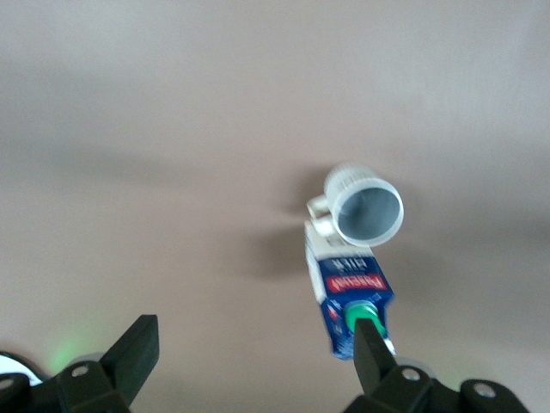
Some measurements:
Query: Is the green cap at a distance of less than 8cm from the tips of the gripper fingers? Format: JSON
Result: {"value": false}
